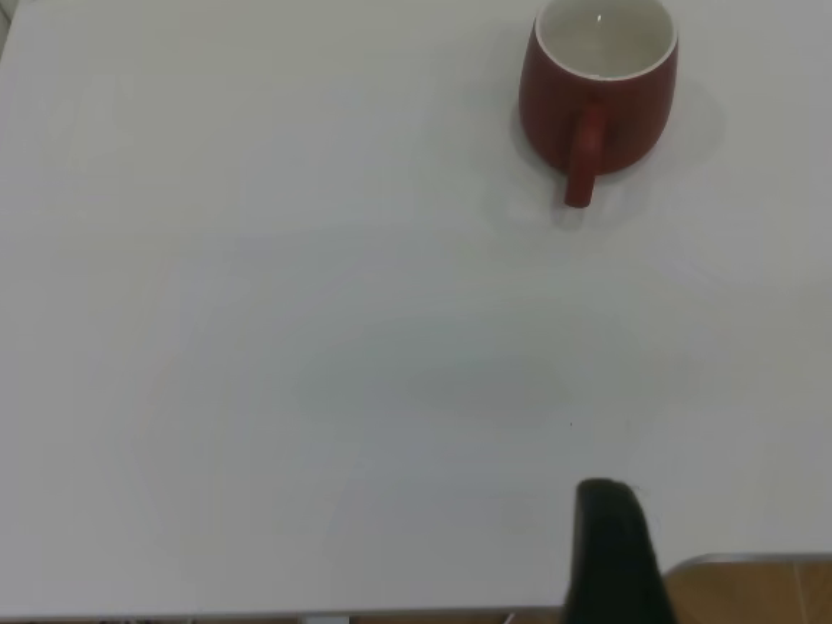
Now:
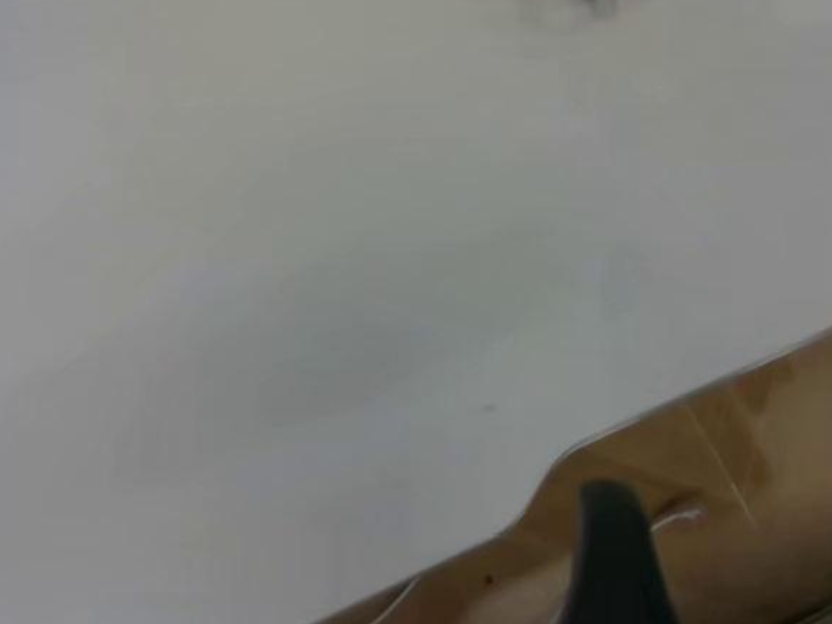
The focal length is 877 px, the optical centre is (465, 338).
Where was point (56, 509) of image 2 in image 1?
[217, 414]
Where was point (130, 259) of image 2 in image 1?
[361, 234]
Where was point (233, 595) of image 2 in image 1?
[329, 551]
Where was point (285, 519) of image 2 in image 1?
[400, 504]
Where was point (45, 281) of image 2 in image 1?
[287, 226]
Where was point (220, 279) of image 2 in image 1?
[428, 279]
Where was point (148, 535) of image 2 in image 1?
[281, 468]
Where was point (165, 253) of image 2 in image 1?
[392, 241]
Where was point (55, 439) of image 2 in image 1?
[240, 356]
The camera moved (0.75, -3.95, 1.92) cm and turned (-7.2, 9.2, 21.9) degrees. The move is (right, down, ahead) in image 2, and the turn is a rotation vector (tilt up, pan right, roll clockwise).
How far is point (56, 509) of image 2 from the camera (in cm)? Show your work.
In image 1: (217, 414)
Lens distortion: small
Corrected for the turn = (217, 414) rotated by (7.2, -9.2, -21.9) degrees = (92, 426)
Disparity in y = 426 - 509 = -83 px
Pixels from centre = 426 - 338 = 88 px
Depth = (focal length · move down - pixels from centre · move ahead) / disparity = (877 · (-3.95) - 88 · 1.92) / (-83) = (-3464.15 - 168.96) / (-83) = -3633.11 / (-83) = 43.8 cm
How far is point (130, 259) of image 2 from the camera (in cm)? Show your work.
In image 1: (361, 234)
Lens distortion: small
Corrected for the turn = (361, 234) rotated by (7.2, -9.2, -21.9) degrees = (159, 194)
Disparity in y = 194 - 259 = -65 px
Pixels from centre = 194 - 338 = -144 px
Depth = (focal length · move down - pixels from centre · move ahead) / disparity = (877 · (-3.95) - (-144) · 1.92) / (-65) = (-3464.15 - (-276.48)) / (-65) = -3187.67 / (-65) = 49.0 cm
